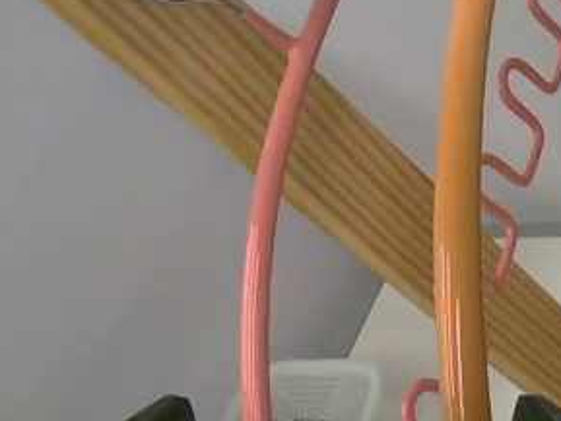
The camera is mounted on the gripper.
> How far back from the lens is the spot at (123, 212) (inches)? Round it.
37 inches.
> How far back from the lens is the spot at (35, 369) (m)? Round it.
0.88 metres.
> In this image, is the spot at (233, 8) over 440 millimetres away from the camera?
No.
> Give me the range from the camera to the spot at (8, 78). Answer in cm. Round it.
89 centimetres.
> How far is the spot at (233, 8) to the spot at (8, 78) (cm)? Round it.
66 centimetres.
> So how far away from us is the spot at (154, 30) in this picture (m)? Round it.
0.27 metres.
